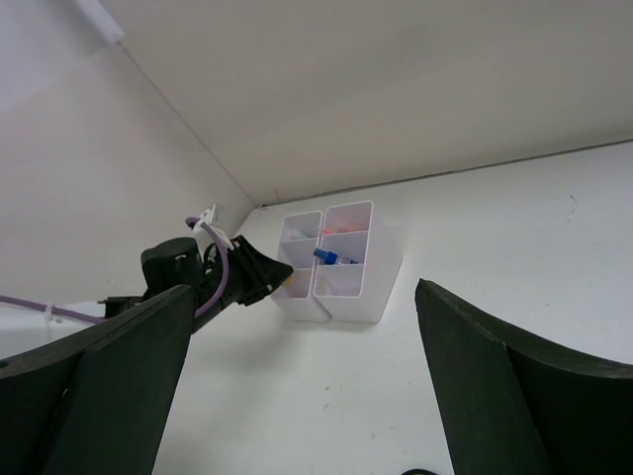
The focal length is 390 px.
Measured from the camera, the spot at pixel column 207, row 159 is 112 centimetres away.
The offset in depth of the spot at pixel column 131, row 41 relative to the spot at pixel column 302, row 400 is 34 centimetres.
As for the spot at pixel column 57, row 203 and the spot at pixel column 243, row 177, the farther away is the spot at pixel column 243, row 177.
Straight-line distance, the spot at pixel column 237, row 272 to the spot at pixel column 131, row 41: 73 centimetres.
From the lens, the spot at pixel column 237, row 272 is about 55 centimetres away.
The picture puts the spot at pixel column 227, row 253 at a depth of 53 centimetres.
